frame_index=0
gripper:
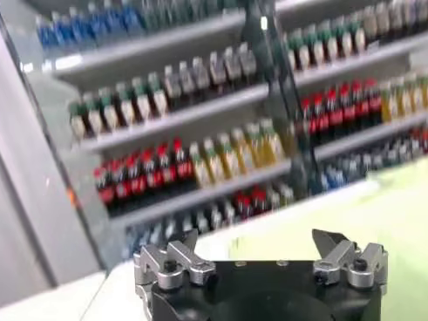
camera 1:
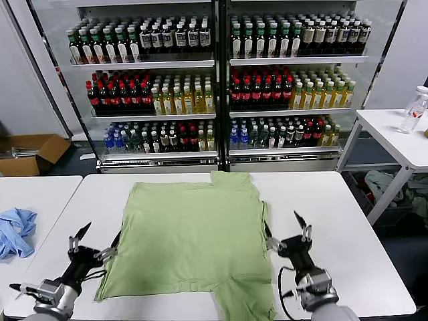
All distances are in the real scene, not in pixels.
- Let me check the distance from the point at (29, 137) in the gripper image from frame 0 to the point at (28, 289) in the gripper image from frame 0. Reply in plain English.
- They're about 0.76 meters apart.
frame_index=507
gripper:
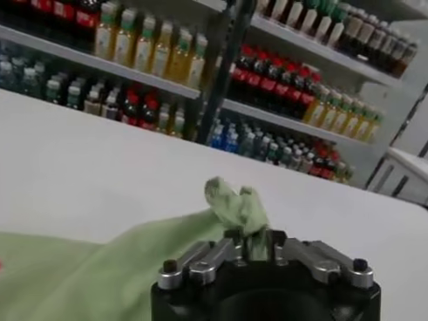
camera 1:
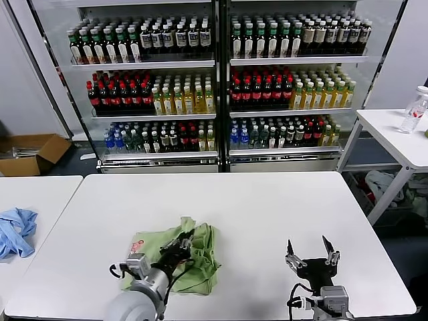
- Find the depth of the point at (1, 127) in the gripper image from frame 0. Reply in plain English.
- Depth: 1.39 meters.
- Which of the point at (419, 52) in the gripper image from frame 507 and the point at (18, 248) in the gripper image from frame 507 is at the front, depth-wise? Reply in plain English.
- The nearer one is the point at (18, 248) in the gripper image from frame 507.
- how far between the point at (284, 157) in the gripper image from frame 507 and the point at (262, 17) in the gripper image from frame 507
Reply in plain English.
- Approximately 0.65 meters.
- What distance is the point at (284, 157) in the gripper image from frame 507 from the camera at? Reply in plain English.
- Approximately 1.44 meters.
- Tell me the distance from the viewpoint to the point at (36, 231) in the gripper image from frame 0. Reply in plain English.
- About 1.48 meters from the camera.
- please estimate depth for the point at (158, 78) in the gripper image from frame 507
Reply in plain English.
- 1.19 meters, roughly.
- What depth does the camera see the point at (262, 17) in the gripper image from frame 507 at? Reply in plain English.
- Somewhere near 1.17 meters.
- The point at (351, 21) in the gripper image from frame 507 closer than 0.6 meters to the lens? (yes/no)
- no
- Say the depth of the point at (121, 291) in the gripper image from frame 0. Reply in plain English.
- Maybe 0.45 meters.
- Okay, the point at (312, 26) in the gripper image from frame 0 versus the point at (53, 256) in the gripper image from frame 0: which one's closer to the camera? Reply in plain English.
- The point at (312, 26) in the gripper image from frame 0 is nearer the lens.
